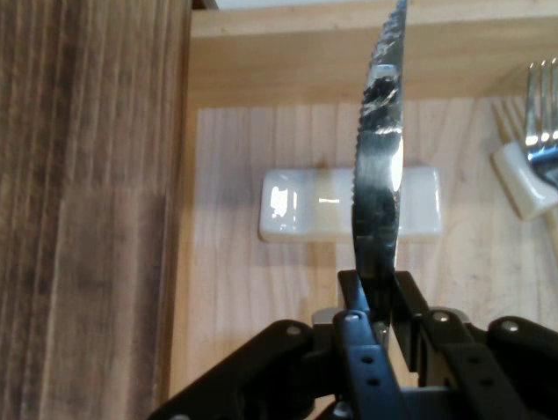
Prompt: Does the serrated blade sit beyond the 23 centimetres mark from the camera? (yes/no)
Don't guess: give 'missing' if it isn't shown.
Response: no

